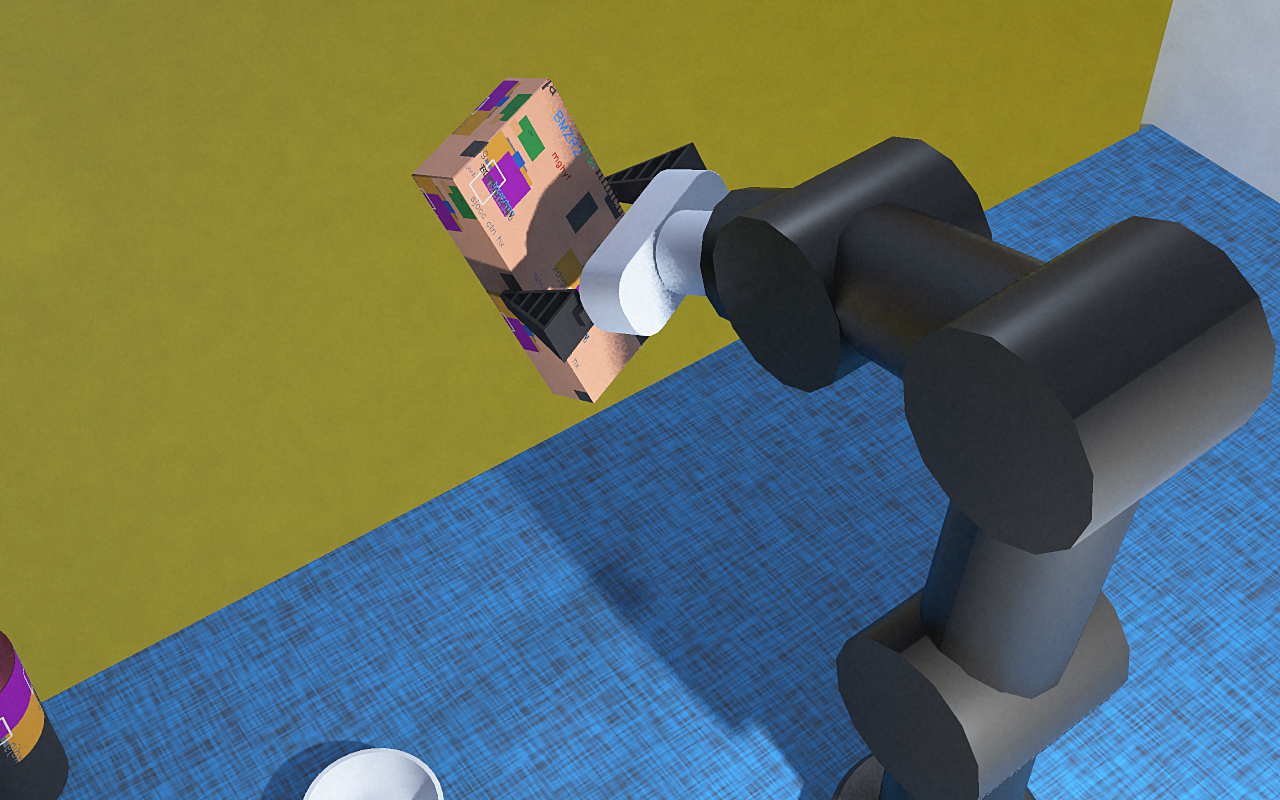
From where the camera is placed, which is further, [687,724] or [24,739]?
[687,724]

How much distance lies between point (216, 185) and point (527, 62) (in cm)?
58.0

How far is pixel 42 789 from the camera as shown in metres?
0.932

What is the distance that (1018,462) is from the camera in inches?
23.35

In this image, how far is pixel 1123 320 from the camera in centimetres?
57.9

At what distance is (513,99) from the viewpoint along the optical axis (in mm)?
908

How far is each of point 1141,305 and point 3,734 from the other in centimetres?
65.4

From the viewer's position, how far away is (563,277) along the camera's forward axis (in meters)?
0.940

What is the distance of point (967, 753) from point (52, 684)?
1410 mm

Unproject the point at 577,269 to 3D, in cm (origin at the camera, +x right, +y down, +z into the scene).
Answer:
(-3.7, -7.8, 94.7)

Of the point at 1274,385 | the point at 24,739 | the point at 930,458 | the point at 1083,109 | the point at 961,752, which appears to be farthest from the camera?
the point at 1083,109

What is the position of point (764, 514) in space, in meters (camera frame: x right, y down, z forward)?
(0.087, 0.080, 1.104)

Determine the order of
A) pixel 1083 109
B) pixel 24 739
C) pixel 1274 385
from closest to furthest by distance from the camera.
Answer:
1. pixel 24 739
2. pixel 1274 385
3. pixel 1083 109

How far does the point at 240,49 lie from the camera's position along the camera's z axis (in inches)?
108.88

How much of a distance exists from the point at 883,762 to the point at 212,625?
47.3 cm

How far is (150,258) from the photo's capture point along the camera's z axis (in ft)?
7.800

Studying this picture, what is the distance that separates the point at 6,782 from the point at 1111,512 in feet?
2.125

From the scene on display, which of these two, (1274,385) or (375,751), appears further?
(1274,385)

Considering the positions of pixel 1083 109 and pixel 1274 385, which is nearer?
pixel 1274 385

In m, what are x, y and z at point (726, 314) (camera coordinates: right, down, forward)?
(0.046, -0.045, 0.842)

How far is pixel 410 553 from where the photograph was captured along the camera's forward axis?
3.551ft

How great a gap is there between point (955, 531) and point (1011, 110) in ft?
6.786

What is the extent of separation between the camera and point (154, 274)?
235.2 centimetres
